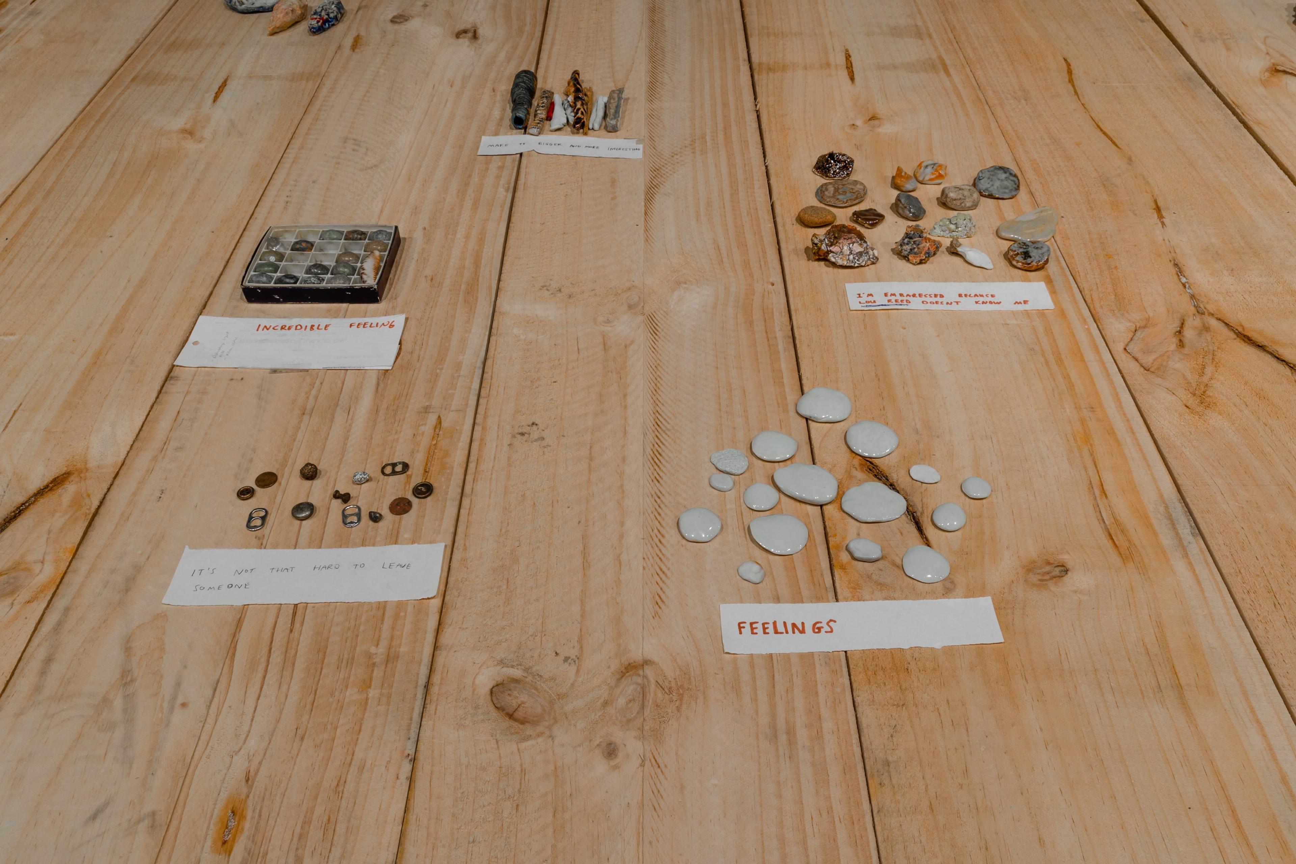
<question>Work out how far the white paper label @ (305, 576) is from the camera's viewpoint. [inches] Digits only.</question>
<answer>35.0</answer>
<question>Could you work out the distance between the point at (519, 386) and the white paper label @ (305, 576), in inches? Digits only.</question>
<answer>10.1</answer>
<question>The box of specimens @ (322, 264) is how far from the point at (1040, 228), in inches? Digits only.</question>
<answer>28.4</answer>
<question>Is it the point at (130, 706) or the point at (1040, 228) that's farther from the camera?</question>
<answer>point at (1040, 228)</answer>
